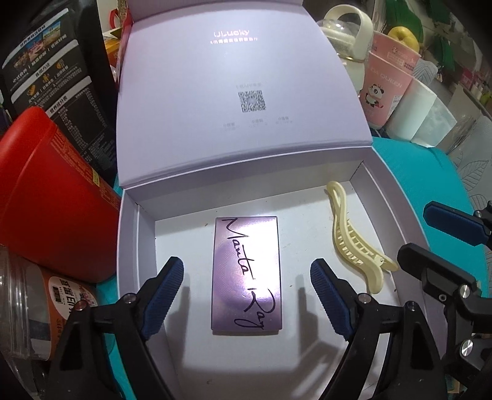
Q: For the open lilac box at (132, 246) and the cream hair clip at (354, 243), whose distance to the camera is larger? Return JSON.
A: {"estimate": "cream hair clip"}
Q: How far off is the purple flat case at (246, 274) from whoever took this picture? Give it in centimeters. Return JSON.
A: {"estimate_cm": 12.9}
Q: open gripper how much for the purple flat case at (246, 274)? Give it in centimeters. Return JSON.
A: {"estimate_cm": 4.9}
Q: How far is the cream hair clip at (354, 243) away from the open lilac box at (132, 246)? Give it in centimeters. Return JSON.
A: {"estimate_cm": 17.2}
